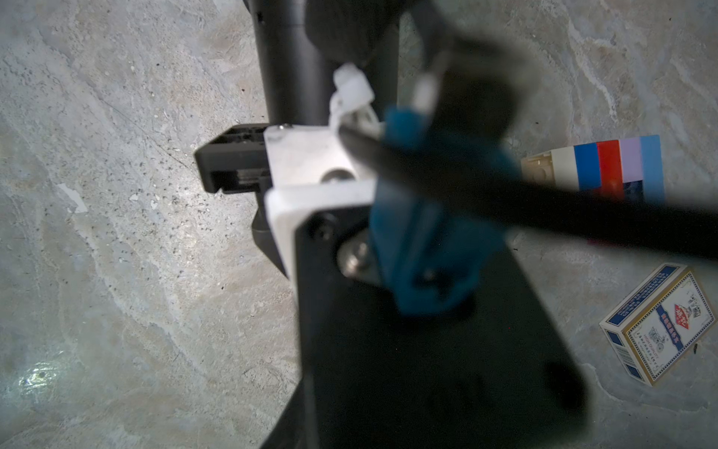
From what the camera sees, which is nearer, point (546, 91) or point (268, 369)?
point (268, 369)

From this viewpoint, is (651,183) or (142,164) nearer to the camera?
(142,164)

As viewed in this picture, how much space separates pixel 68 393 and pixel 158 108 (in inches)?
7.37

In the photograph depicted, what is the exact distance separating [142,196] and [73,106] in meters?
0.066

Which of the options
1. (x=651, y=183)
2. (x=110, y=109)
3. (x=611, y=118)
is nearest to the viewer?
(x=110, y=109)

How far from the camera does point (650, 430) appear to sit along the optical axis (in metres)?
0.246

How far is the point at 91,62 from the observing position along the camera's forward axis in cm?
16.5

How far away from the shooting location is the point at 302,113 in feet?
0.309

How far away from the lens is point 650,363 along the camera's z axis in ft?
0.729

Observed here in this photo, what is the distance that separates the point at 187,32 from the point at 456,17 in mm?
198

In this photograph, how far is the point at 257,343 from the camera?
184 millimetres

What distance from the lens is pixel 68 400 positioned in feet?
0.552

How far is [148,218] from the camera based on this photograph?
0.566ft

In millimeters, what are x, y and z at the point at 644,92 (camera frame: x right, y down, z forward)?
(250, -108, 225)

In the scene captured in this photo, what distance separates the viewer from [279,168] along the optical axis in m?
0.077

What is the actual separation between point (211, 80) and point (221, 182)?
0.124 meters

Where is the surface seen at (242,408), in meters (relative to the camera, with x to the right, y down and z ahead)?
(-0.090, 0.128, 0.184)
